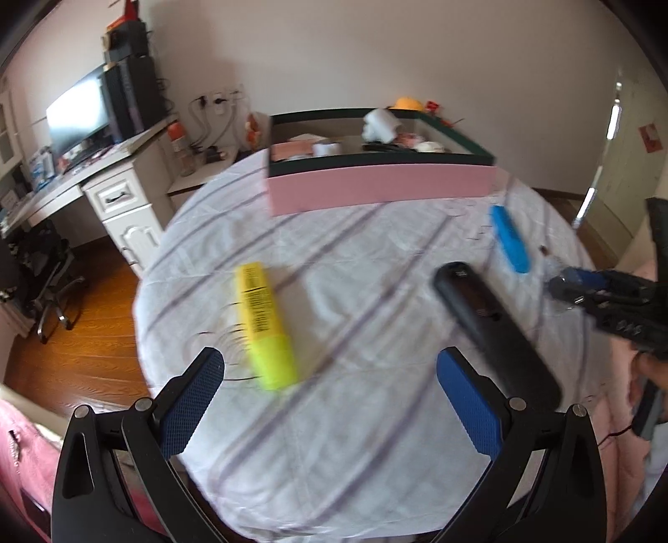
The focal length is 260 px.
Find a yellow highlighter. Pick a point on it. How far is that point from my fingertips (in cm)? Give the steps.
Where the fingertips would meet: at (327, 341), depth: about 13.1 cm
Yellow highlighter: at (265, 326), depth: about 15.9 cm
Ahead = object depth - fingertip depth = 15.9 - 13.1 = 2.8 cm
Right of the fingertips: about -4.0 cm
Down from the fingertips: about -0.2 cm
Total distance = sqrt(ahead^2 + right^2 + down^2) = sqrt(2.8^2 + (-4.0)^2 + (-0.2)^2) = 4.9 cm
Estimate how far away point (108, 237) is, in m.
1.480
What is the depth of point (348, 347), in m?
0.161
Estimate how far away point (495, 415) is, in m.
0.057
